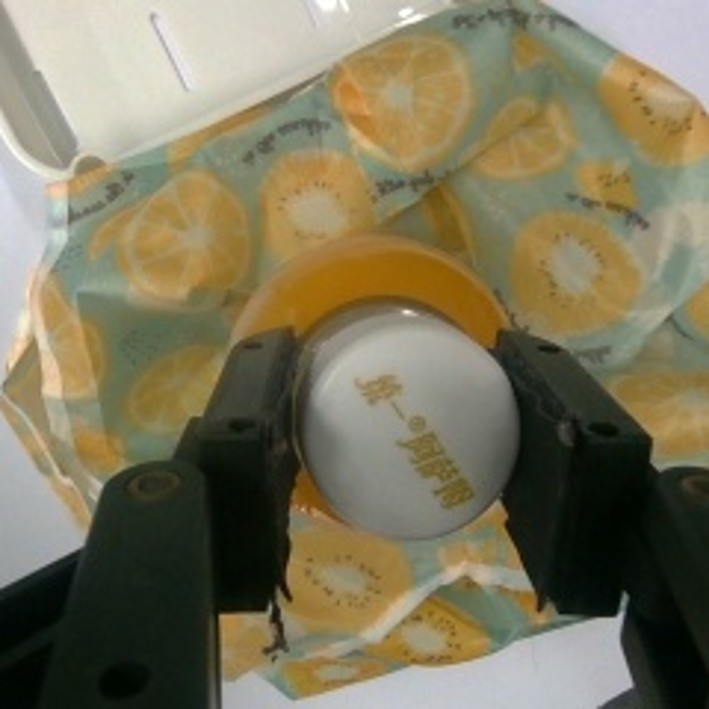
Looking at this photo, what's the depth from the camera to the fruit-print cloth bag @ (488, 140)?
234 millimetres.
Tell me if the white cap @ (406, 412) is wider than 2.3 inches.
No.
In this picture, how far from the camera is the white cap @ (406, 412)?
90 millimetres.
